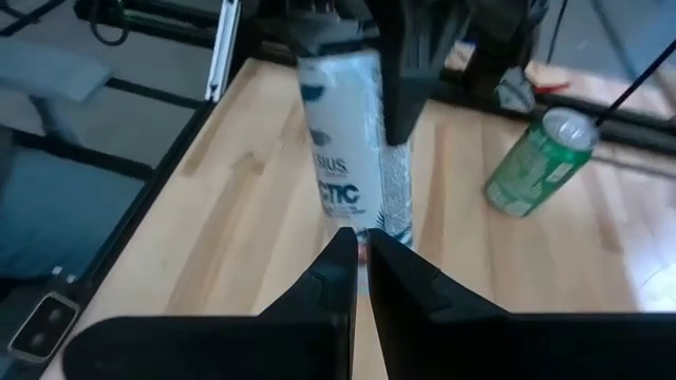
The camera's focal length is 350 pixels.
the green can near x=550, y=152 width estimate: 6.2 cm.
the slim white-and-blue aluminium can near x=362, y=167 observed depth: 18.1 cm.
